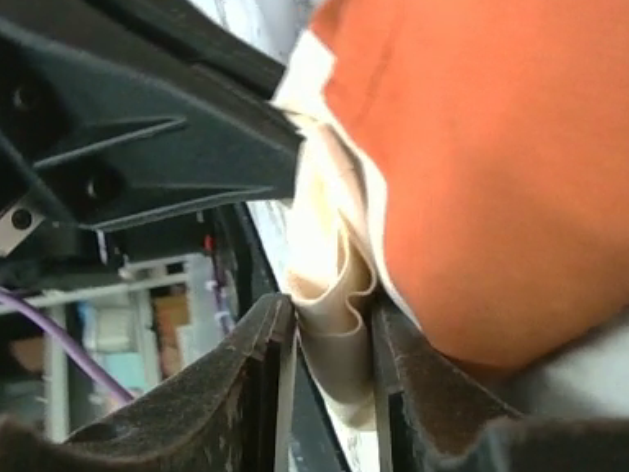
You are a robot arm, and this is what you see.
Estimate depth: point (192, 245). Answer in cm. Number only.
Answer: 44.4
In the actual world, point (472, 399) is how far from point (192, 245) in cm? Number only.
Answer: 37.6
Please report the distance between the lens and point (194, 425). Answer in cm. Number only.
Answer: 7.6
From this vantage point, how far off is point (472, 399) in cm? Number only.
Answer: 8.3
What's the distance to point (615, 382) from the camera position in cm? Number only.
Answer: 8.4
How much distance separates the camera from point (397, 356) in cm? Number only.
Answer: 10.2
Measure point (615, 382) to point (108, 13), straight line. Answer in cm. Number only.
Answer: 13.3
